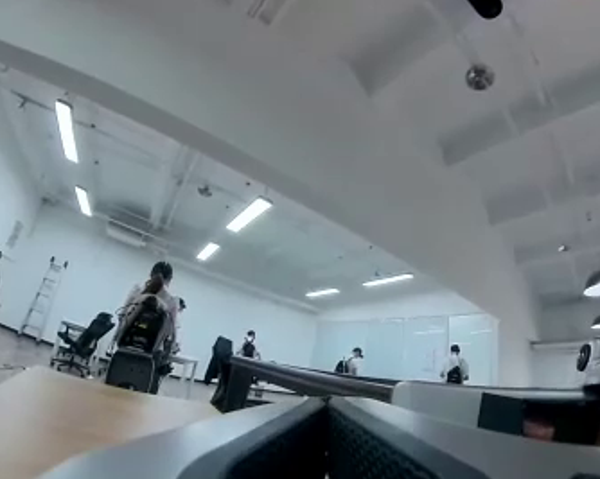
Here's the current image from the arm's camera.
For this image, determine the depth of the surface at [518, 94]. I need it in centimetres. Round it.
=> 234 centimetres or so.
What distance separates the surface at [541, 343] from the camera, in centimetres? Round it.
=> Roughly 513 centimetres.
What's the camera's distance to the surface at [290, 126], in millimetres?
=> 2024 millimetres or so.
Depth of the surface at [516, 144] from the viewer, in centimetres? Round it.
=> The depth is 294 centimetres.
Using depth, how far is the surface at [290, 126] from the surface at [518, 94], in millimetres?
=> 2623 millimetres or so.
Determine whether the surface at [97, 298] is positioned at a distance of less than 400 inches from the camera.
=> Yes.
